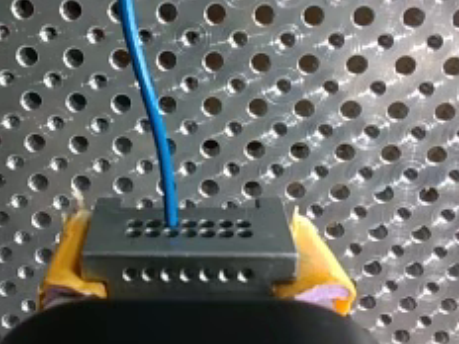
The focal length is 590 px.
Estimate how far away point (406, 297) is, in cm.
30.2
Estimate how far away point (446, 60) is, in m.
0.250
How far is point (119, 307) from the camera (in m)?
0.078
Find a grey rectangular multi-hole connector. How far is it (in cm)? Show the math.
Position in the image: (226, 256)
Edges: (83, 250), (295, 247)
Size in the image = √((295 - 83)² + (250 - 247)²) = 212 px
Real size ≈ 3.7 cm
Distance = focal length · real size / size in the image = 590 · 3.7 / 212 = 10.3 cm
